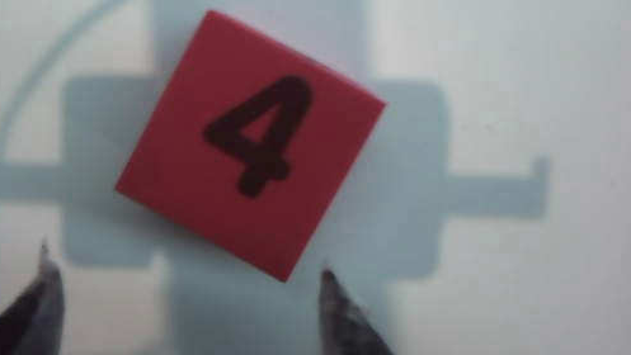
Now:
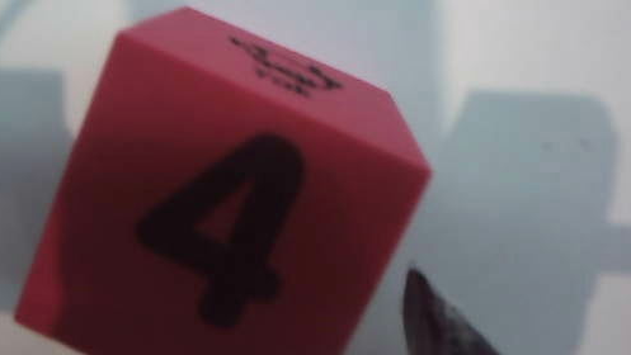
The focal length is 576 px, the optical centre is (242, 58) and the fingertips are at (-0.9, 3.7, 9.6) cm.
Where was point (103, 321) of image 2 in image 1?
[175, 192]
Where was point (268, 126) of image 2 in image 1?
[293, 71]
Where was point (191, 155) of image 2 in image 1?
[243, 87]
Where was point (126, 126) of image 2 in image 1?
[205, 67]
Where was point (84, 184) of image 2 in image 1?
[173, 103]
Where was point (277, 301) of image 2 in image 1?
[286, 181]
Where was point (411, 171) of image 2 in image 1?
[374, 103]
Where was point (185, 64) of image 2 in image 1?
[246, 31]
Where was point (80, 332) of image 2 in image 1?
[161, 198]
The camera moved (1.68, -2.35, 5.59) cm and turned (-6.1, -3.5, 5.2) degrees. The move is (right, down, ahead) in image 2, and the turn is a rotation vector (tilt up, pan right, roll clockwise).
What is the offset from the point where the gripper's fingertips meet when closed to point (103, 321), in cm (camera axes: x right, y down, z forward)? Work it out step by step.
Same point in image 1: (175, 192)
Lens distortion: small
With the camera's turn undone = (175, 192) rotated by (6.1, 3.5, -5.2) degrees = (221, 132)
Parallax in y = 132 − 321 = -189 px
Pixels from centre = 132 − 58 = 74 px
Depth = (focal length × move down − pixels from centre × move ahead) / parallax = (576 × (-2.35) − 74 × 5.59) / (-189) = (-1353.6 − 413.66) / (-189) = -1767.26 / (-189) = 9.4 cm
Right of the camera = (x − centre x) × depth / focal length = (103 − 242) × 9.4 / 576 = -2.3 cm
Down from the camera = (y − centre y) × depth / focal length = (321 − 58) × 9.4 / 576 = 4.3 cm
Offset = (right, down, depth) − fingertips = (-2.3, 4.3, 9.4) − (-0.9, 3.7, 9.6) = (-1.4, 0.6, -0.2) cm
Is that point where the fingertips would close? yes
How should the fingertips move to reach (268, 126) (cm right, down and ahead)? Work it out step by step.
Same point in image 1: (293, 71)
Lens distortion: small
With the camera's turn undone = (293, 71) rotated by (6.1, 3.5, -5.2) degrees = (327, 3)
Parallax in y = 3 − 126 = -123 px
Pixels from centre = 3 − 58 = -55 px
Depth = (focal length × move down − pixels from centre × move ahead) / parallax = (576 × (-2.35) − (-55) × 5.59) / (-123) = (-1353.6 − (-307.45)) / (-123) = -1046.15 / (-123) = 8.5 cm
Right of the camera = (x − centre x) × depth / focal length = (268 − 242) × 8.5 / 576 = 0.4 cm
Down from the camera = (y − centre y) × depth / focal length = (126 − 58) × 8.5 / 576 = 1.0 cm
Offset = (right, down, depth) − fingertips = (0.4, 1.0, 8.5) − (-0.9, 3.7, 9.6) = (1.3, -2.7, -1.1) cm
Is that point where the fingertips would close? no
